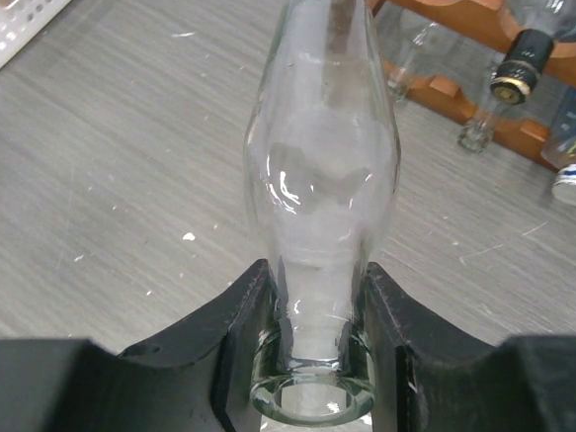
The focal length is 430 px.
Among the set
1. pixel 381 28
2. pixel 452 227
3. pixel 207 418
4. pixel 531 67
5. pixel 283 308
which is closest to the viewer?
pixel 207 418

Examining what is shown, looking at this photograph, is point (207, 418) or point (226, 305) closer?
point (207, 418)

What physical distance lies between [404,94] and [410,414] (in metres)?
0.407

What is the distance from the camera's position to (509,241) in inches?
15.60

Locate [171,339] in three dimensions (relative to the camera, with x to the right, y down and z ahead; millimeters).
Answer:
(-21, 23, 82)

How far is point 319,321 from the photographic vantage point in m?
0.118

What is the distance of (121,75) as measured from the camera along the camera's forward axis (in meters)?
0.487

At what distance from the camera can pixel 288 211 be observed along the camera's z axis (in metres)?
0.131

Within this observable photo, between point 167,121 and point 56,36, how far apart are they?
0.179 m

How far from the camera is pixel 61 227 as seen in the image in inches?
17.17

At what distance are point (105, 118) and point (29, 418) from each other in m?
0.486

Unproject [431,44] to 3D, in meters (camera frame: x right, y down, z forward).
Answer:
(0.143, -0.170, 0.413)

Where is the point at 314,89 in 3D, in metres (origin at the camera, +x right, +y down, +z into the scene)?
(0.009, -0.042, 0.143)

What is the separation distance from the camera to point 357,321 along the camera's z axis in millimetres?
120

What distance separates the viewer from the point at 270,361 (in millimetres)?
117

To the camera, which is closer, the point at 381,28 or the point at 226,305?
the point at 226,305

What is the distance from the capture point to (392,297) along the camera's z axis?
0.346 ft

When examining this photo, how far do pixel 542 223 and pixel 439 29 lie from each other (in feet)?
0.714

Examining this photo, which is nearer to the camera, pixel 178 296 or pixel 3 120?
pixel 178 296

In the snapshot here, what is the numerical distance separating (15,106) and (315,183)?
47.6 centimetres

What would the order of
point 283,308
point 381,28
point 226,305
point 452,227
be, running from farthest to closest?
1. point 381,28
2. point 452,227
3. point 283,308
4. point 226,305

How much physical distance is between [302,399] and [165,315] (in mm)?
314

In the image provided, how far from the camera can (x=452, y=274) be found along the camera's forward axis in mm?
392
